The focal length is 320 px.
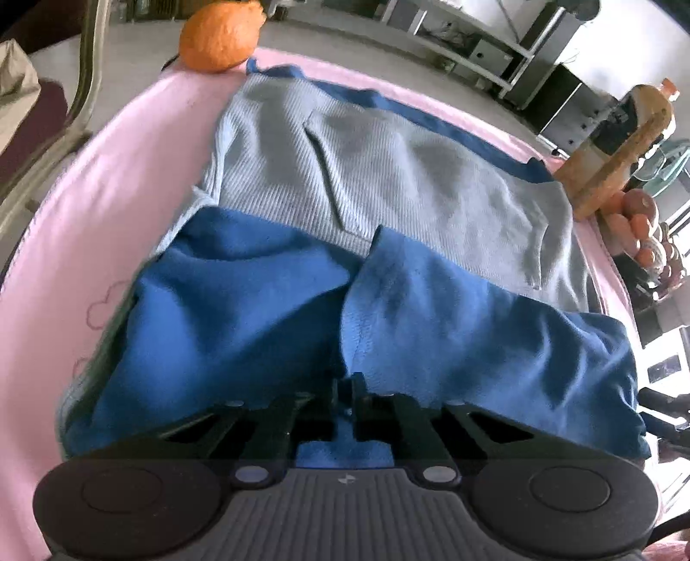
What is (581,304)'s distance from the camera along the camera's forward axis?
27.1cm

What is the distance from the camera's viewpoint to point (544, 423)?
18.6 centimetres

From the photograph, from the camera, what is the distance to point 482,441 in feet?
0.228

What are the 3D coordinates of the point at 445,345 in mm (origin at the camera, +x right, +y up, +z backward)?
(58, -24, -183)

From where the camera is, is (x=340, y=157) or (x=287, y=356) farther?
(x=340, y=157)

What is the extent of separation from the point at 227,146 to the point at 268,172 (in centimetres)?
4.0

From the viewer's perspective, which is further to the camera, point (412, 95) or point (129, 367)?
point (412, 95)

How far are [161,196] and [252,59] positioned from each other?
0.234m

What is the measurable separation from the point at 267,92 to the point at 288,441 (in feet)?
0.982

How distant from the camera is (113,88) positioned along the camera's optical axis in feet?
2.541

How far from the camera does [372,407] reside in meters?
0.102

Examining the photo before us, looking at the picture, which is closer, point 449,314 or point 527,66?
point 449,314

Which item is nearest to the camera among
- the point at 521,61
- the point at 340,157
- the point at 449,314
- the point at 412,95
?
the point at 449,314

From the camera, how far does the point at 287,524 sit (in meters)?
0.045

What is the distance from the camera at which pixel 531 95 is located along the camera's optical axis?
64.53 inches

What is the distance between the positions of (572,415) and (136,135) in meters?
0.427

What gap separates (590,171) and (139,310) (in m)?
0.514

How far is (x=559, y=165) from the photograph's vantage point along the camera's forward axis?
0.426 metres

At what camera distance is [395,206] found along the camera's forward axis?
9.56 inches

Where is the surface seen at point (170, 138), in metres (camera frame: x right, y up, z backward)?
(-0.149, 0.139, -0.213)

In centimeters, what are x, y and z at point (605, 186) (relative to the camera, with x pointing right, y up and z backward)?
(36.4, 16.6, -32.2)

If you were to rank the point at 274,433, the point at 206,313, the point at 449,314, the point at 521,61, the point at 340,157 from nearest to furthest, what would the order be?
the point at 274,433 → the point at 206,313 → the point at 449,314 → the point at 340,157 → the point at 521,61

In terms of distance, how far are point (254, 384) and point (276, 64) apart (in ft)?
1.270
